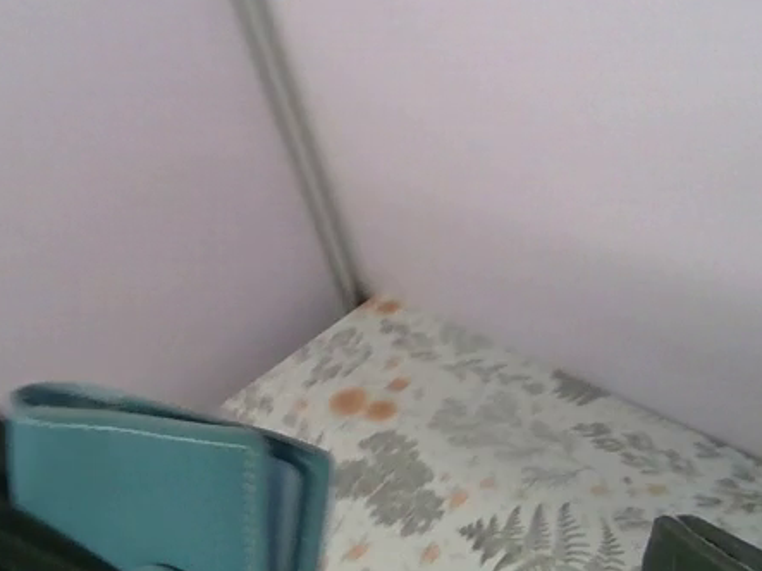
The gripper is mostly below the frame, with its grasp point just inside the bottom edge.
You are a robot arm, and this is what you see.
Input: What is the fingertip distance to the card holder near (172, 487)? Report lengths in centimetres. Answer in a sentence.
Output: The card holder near (172, 487) sits 9.0 centimeters from the gripper's fingertips.
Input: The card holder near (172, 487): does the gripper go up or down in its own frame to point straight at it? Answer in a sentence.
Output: To aim directly at the card holder near (172, 487), the end effector must shift, in its own frame, down.
